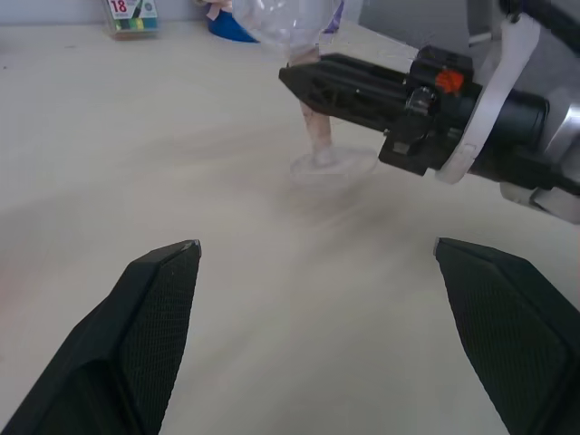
**Question:** Can you tell if pixel (510,372) is closer to the camera than pixel (430,96)? (Y/N)
**Answer:** Y.

**Question:** I'm wondering how far pixel (153,252) is from pixel (420,64). Answer in a sentence.
**Answer:** As the crow flies, pixel (420,64) to pixel (153,252) is 15.9 cm.

**Question:** Pixel (153,252) — depth? Answer in a sentence.
**Answer:** The distance between the camera and pixel (153,252) comes out to 9.1 cm.

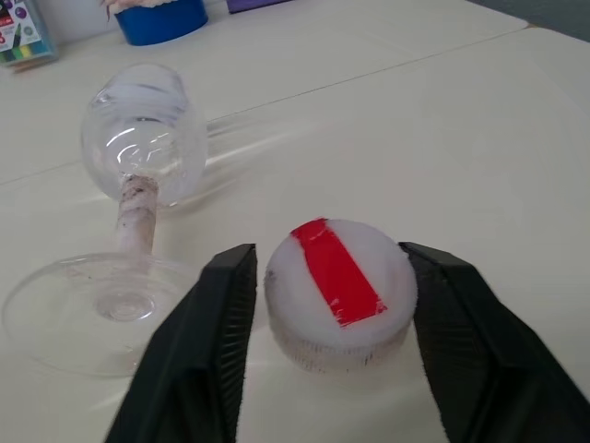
**Question:** Can you tell if pixel (496,36) is closer to the camera than pixel (258,137)? (Y/N)
**Answer:** N.

**Question:** I'm wondering how far pixel (320,340) is from pixel (267,149). Answer in a sentence.
**Answer:** As the crow flies, pixel (267,149) to pixel (320,340) is 18.6 cm.

**Question:** Pixel (207,29) — depth? Answer in a sentence.
**Answer:** The distance between the camera and pixel (207,29) comes out to 49.6 cm.

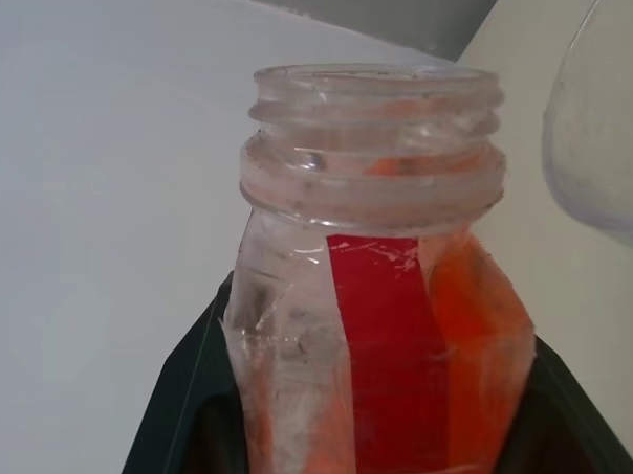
**Question:** I'm wondering how far pixel (262,439) is from pixel (505,457). Answer in a sentence.
**Answer:** As the crow flies, pixel (505,457) to pixel (262,439) is 3.9 cm.

**Question:** Pixel (197,378) — depth? Answer in a sentence.
**Answer:** The distance between the camera and pixel (197,378) comes out to 6.3 cm.

